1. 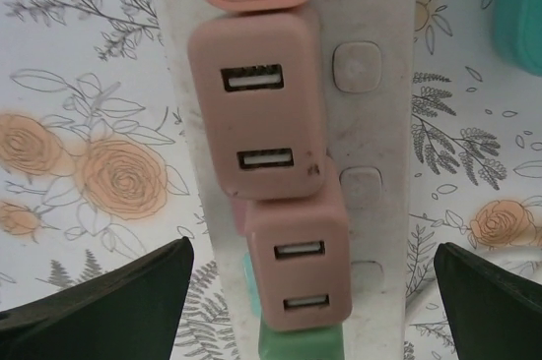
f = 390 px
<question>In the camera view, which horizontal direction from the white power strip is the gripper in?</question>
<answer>left</answer>
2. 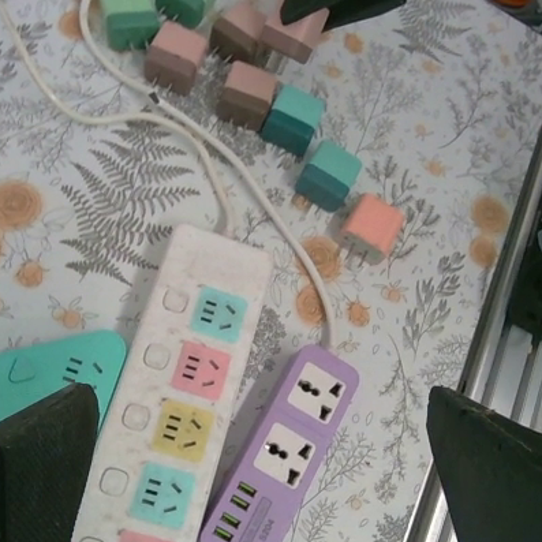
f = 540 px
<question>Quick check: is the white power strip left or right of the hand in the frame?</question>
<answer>left</answer>
